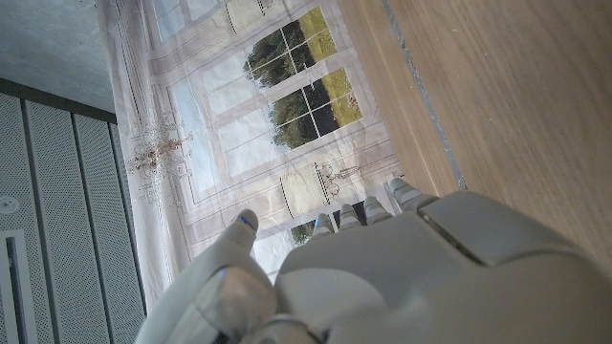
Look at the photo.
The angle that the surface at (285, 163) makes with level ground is 88°.
